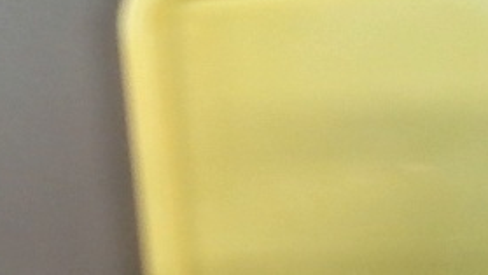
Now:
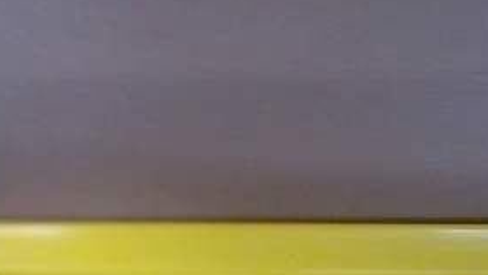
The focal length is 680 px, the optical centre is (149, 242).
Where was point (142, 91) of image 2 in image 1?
out of view
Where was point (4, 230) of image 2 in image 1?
out of view
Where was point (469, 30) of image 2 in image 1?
out of view
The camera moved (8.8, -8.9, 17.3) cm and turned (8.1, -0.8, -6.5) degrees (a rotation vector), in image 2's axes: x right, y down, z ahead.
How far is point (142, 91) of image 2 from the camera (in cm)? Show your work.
Match in image 1: out of view, so can't triangulate
Depth ≈ 20.5 cm
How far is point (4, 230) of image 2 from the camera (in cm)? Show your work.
Match in image 1: out of view, so can't triangulate
Depth ≈ 18.8 cm
